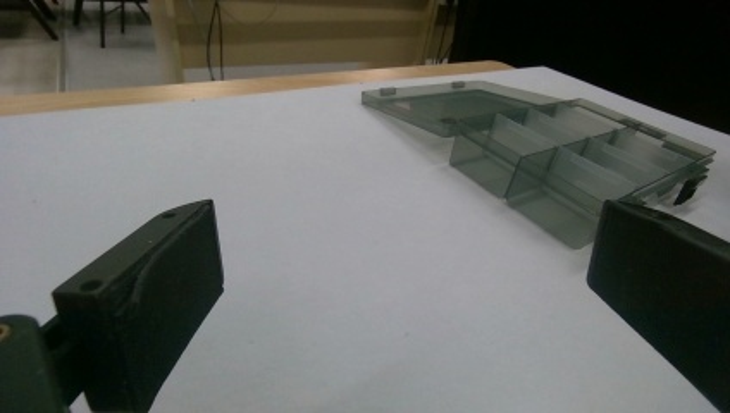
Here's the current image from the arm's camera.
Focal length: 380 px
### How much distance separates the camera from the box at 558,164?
Approximately 0.289 m

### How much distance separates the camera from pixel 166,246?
Approximately 0.069 m

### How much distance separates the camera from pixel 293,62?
Approximately 1.592 m

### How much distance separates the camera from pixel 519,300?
Approximately 0.211 m

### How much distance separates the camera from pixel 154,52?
Approximately 2.466 m

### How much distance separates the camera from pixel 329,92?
Approximately 0.431 m

